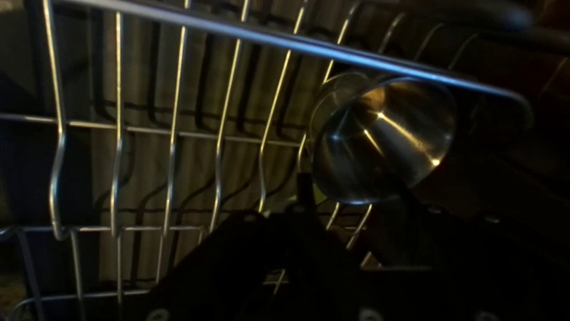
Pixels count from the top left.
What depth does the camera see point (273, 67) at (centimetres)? about 22.1 cm
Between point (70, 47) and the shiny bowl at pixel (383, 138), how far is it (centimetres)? about 19.6 cm
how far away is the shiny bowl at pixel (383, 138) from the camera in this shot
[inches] about 8.7 in
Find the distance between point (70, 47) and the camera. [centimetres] about 18.3 cm
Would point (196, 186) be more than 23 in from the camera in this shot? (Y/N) N
